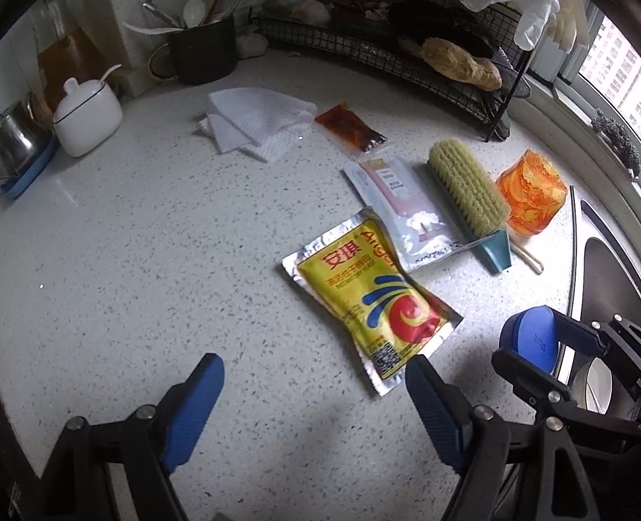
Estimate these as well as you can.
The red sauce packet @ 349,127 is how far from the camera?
23 cm.

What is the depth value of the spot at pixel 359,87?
28 cm.

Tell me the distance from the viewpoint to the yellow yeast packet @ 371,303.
16 cm.

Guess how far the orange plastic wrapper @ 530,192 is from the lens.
16 cm.

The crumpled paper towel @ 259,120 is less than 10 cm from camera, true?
No.

